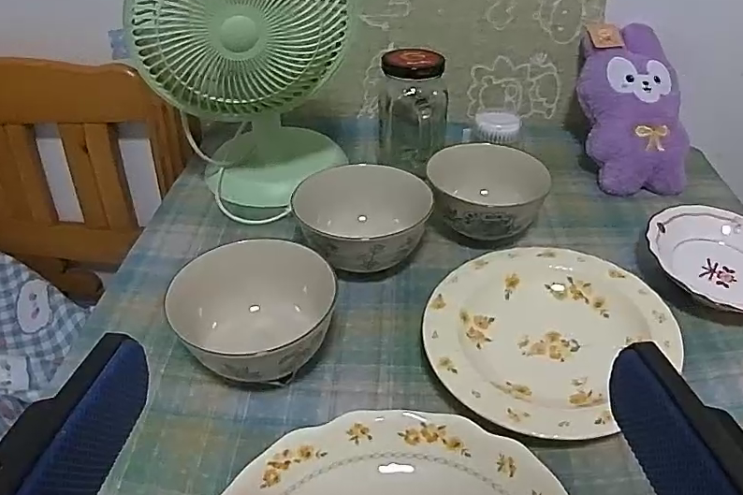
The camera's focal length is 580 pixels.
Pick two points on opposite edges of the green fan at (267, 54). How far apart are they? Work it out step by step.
True span ~ 20.3 cm
Edges: (137, 70), (345, 46)
Span in the image = sqrt((345 - 137)**2 + (70 - 46)**2) = 209 px
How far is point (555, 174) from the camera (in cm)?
68.9
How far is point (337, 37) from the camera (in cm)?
53.3
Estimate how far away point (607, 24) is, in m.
0.691
